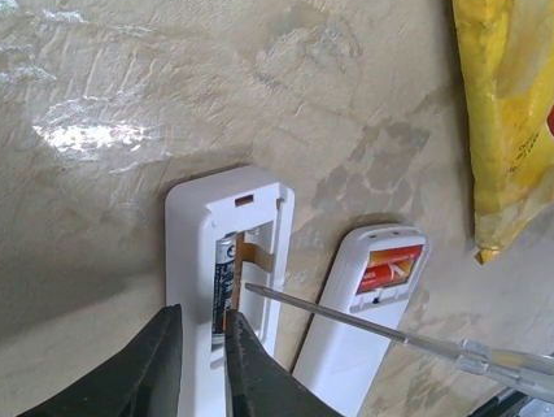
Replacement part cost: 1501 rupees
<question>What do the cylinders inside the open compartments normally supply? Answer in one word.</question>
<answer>Power</answer>
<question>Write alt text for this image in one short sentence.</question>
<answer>A dark gripper and a thin metal tool near two white handheld devices with their battery covers off.</answer>
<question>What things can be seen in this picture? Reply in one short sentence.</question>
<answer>There are two white devices with open battery compartments, batteries, a thin metal tool, a yellow packet and dark gripper fingers.</answer>
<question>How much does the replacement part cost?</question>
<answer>1501 rupees</answer>
<question>What distance is the remote control at (x=196, y=412) from the camera at? [centimeters] Number only.</question>
<answer>16.2</answer>
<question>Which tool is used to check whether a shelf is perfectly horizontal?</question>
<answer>A spirit level</answer>
